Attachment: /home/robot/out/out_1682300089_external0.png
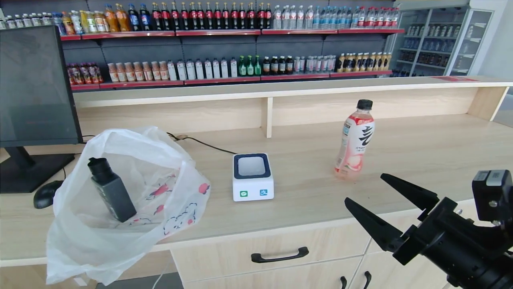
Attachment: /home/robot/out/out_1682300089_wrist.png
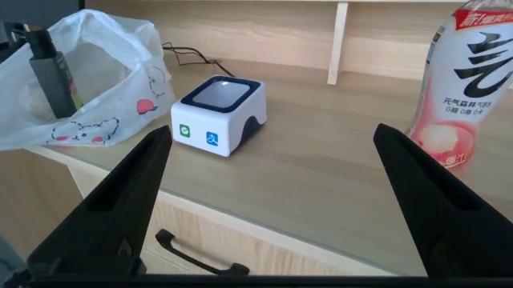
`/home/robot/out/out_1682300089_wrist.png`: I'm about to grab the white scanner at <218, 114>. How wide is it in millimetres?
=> roughly 136 millimetres
